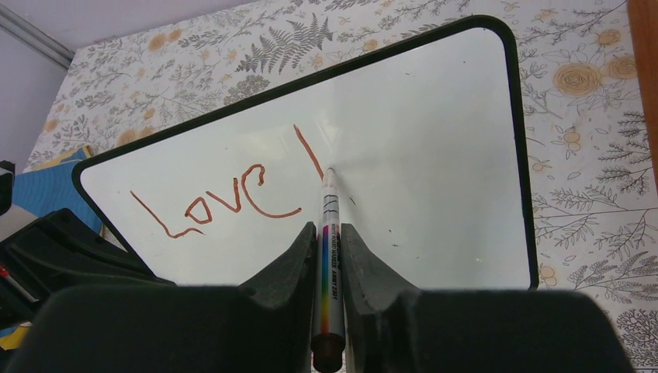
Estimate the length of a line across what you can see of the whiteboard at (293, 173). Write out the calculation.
Physical size ≈ 30.1 cm
Edge pixels: (84, 195), (525, 150)
Size in pixels = √((525 − 84)² + (195 − 150)²) = 443 px
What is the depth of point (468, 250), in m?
0.236
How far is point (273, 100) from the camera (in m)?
0.198
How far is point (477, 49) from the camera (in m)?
0.171
